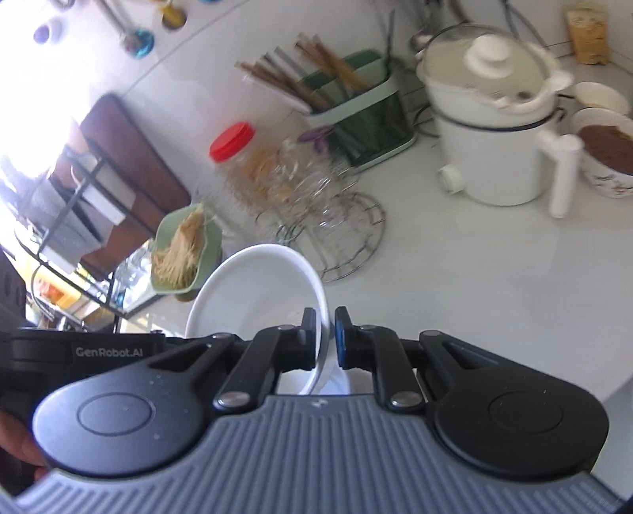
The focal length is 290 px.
Q1. Depth of the point at (531,109) from the viewer (cm)?
A1. It's 21 cm away.

Q2. Out of the point at (145,208) and the point at (279,73), which one is the farther away?
A2. Farther: the point at (145,208)

Q3. what is distance of the point at (544,324) to the camera
Answer in cm.
A3. The depth is 24 cm.

Q4. Need to know the nearer one: the point at (190,230) or the point at (413,429).
A4. That would be the point at (413,429).

Q5. Camera distance of the point at (162,299) (cm)?
A5. It's roughly 57 cm from the lens.

Q6. How far apart, point to point, are the point at (279,73) and the point at (162,299) (cm)?
A6. Roughly 51 cm.

